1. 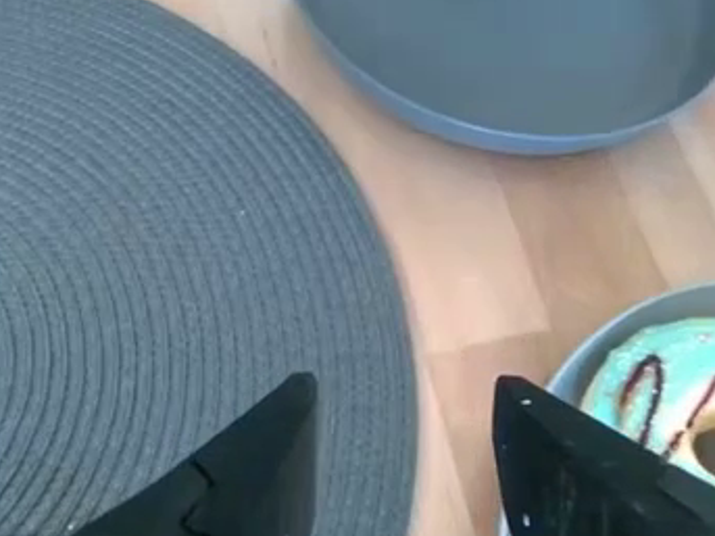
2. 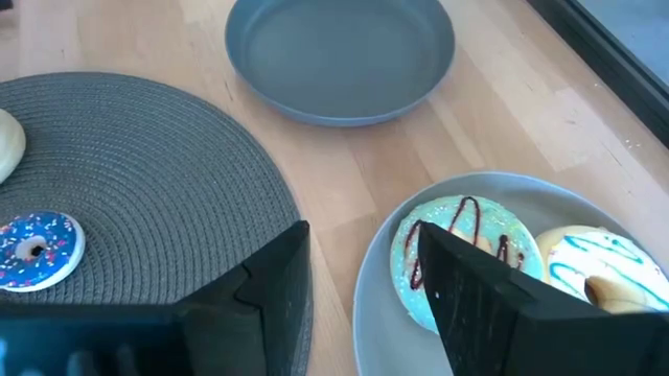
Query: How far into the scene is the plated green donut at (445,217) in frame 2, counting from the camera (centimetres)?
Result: It's roughly 19.8 cm from the lens.
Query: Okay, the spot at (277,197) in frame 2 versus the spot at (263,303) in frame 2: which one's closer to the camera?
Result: It looks like the spot at (263,303) in frame 2 is nearer.
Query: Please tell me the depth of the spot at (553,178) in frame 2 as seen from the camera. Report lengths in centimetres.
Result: Somewhere near 25.2 cm.
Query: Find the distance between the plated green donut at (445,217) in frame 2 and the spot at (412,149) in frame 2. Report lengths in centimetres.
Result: Straight line: 7.7 cm.
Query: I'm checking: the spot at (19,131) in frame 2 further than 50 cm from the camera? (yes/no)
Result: no
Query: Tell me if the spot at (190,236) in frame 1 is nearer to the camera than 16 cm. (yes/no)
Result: no
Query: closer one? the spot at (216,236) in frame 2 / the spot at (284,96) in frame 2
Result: The spot at (216,236) in frame 2 is nearer the lens.
